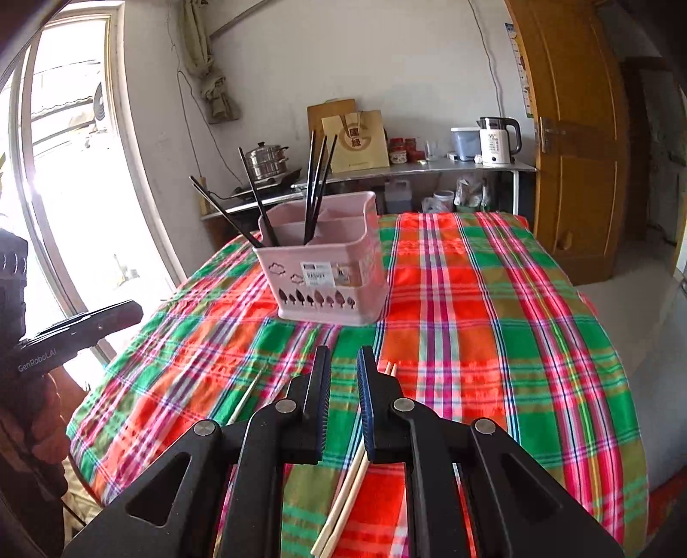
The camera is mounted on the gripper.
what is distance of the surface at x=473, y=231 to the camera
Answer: 18.9 in
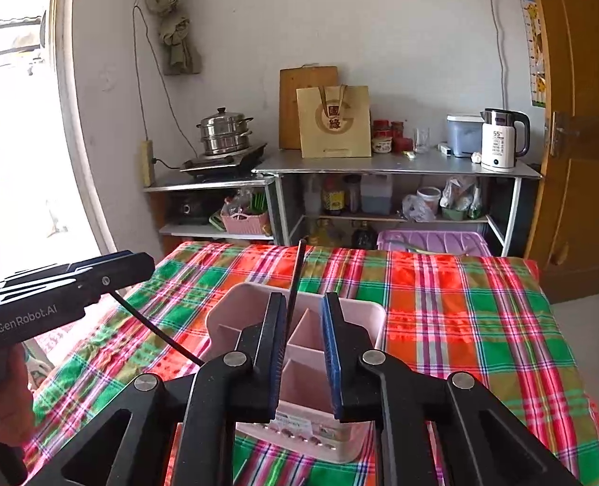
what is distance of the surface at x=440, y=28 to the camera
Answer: 40.3 in
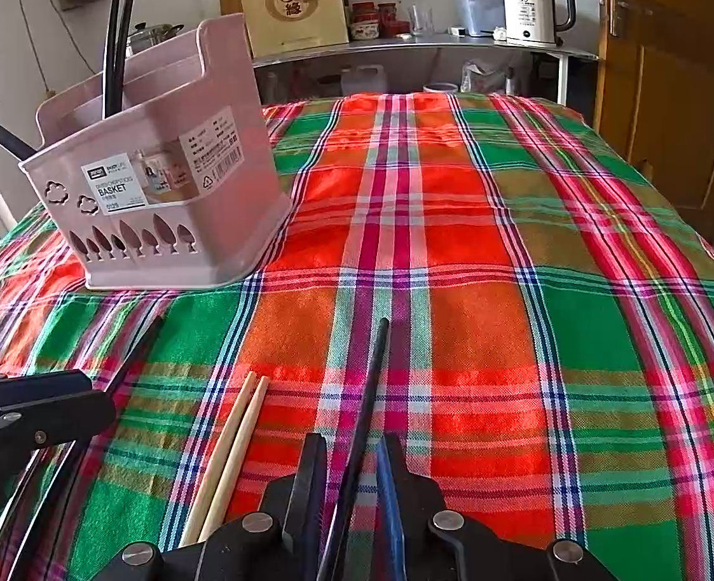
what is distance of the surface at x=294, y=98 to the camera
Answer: 52.2 in
